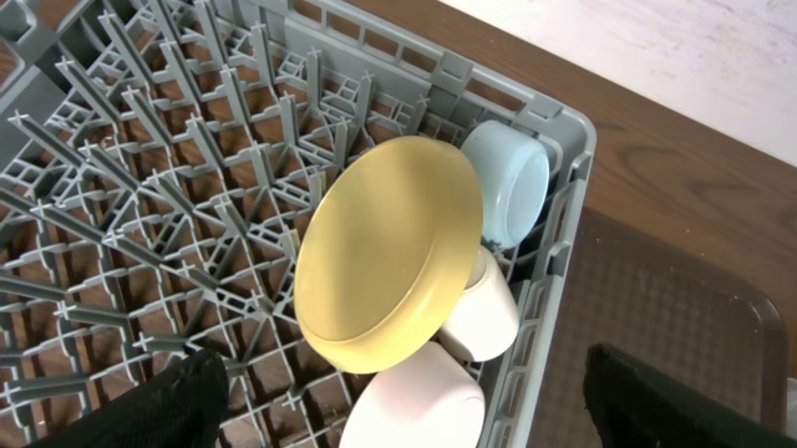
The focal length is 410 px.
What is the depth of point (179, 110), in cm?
40.5
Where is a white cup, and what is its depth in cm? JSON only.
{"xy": [477, 334], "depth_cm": 31.6}
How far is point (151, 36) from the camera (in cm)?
42.1
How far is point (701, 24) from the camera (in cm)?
43.8
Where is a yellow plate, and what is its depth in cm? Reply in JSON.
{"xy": [389, 253], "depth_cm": 26.2}
